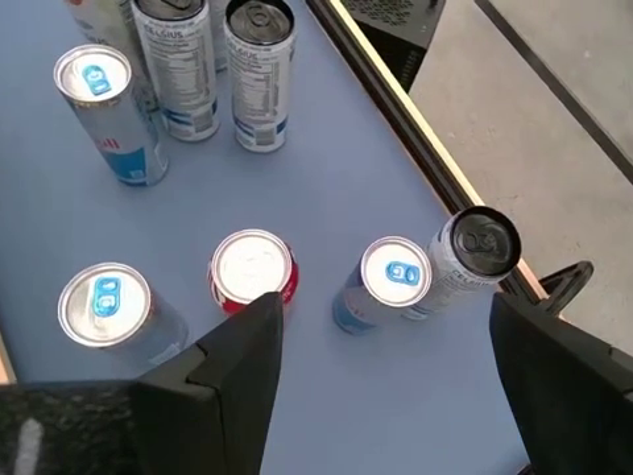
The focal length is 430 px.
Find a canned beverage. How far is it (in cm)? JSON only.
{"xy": [173, 20], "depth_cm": 31.8}
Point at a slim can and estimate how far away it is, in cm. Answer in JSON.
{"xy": [118, 317], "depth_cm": 25.7}
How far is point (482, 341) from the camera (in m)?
0.437
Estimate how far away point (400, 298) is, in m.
0.296
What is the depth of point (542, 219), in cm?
147.0
